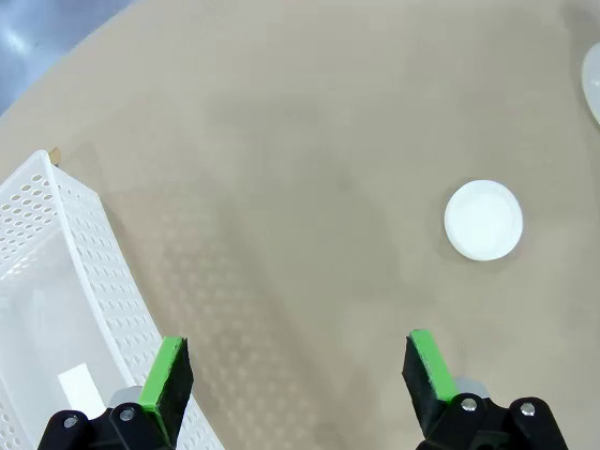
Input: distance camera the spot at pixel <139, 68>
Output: 29.0cm
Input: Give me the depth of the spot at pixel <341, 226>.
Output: 25.4cm
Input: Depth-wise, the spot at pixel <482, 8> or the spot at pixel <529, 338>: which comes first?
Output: The spot at pixel <529, 338>
